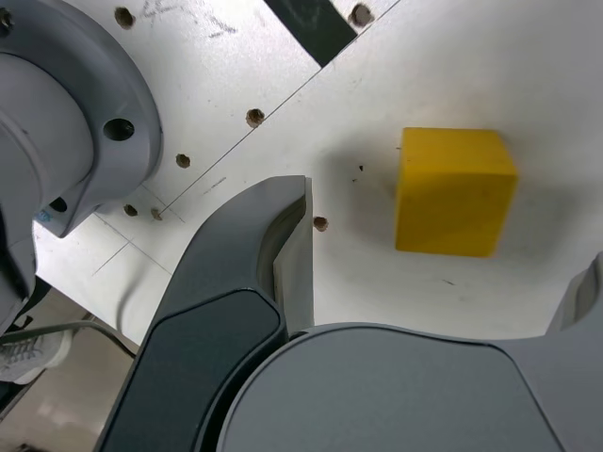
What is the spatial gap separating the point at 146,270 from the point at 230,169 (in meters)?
0.117

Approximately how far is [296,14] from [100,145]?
11.8 centimetres

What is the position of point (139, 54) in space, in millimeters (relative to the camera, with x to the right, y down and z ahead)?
(-74, -80, 169)

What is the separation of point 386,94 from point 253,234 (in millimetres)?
101

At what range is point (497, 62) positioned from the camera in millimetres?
140

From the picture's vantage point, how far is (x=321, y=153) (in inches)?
7.02

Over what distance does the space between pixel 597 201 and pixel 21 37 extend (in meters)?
0.267

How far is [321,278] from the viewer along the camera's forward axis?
8.87 inches

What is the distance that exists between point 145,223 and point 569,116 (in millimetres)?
228

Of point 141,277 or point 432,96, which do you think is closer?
point 432,96

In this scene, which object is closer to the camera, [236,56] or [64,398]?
[236,56]

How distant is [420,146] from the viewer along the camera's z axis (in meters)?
0.145

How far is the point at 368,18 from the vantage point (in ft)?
0.462

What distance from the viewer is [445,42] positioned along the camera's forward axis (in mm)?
140

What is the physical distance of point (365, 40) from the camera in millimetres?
146

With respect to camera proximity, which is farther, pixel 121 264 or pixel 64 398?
pixel 64 398

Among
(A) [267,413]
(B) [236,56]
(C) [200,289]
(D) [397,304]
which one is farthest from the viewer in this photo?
(D) [397,304]

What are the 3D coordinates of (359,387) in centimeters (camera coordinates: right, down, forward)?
(0.9, 2.4, 5.5)

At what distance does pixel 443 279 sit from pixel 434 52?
11.9 centimetres

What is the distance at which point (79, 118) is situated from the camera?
0.583ft

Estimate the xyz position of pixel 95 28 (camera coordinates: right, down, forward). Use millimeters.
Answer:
(-91, -88, 163)

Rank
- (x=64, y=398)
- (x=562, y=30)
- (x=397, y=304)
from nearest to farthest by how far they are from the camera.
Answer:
(x=562, y=30) < (x=397, y=304) < (x=64, y=398)

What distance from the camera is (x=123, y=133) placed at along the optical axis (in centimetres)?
18.8
